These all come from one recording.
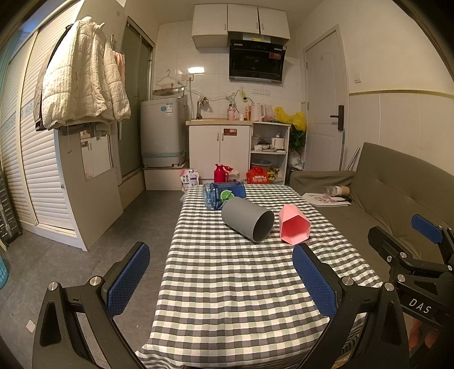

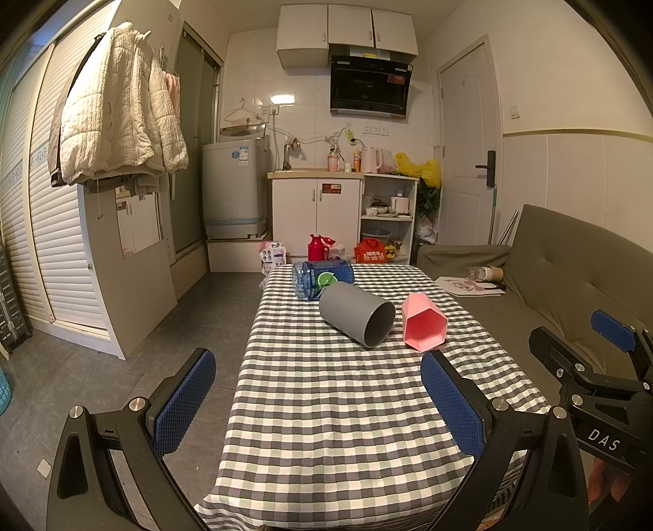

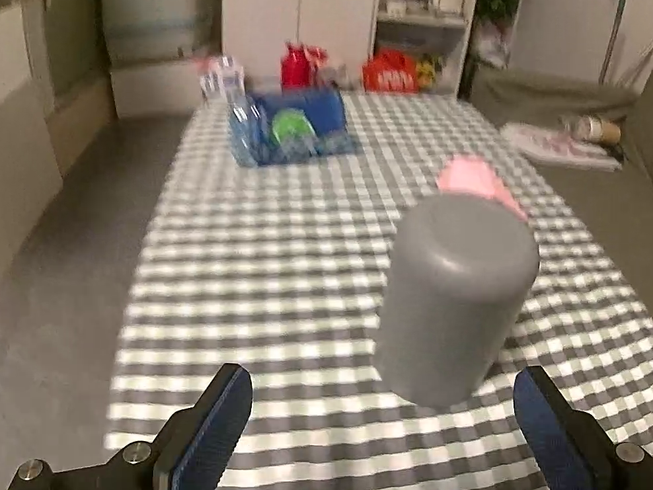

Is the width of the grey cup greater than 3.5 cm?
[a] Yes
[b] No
[a]
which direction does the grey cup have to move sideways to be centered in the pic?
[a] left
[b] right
[a]
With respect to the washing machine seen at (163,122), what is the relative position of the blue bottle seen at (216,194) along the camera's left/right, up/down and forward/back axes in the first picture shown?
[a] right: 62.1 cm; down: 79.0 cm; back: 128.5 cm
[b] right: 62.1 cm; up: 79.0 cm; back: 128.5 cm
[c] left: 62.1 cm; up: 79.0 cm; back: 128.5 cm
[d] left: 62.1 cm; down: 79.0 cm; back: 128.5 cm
[a]
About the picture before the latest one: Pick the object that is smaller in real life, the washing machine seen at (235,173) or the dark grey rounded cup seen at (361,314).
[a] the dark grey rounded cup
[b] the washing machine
[a]
